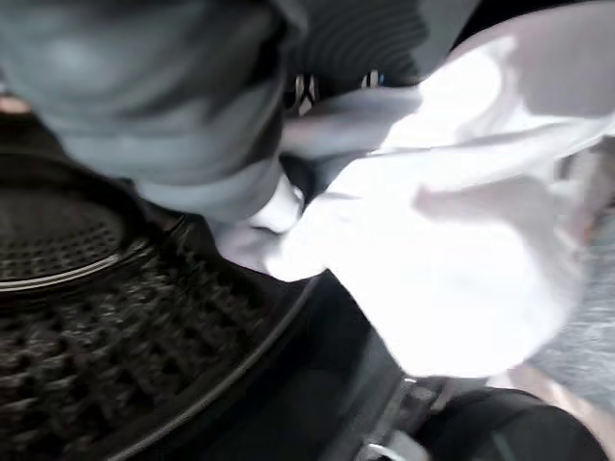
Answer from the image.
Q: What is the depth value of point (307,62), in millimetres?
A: About 108 mm.
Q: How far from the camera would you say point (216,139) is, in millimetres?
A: About 72 mm.
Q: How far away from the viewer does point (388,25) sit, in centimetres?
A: About 9.8 cm.
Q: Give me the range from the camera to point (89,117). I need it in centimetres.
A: About 6.1 cm.
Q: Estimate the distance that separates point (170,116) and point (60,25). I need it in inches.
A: About 0.9 in.
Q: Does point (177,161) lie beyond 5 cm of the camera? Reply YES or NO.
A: YES.
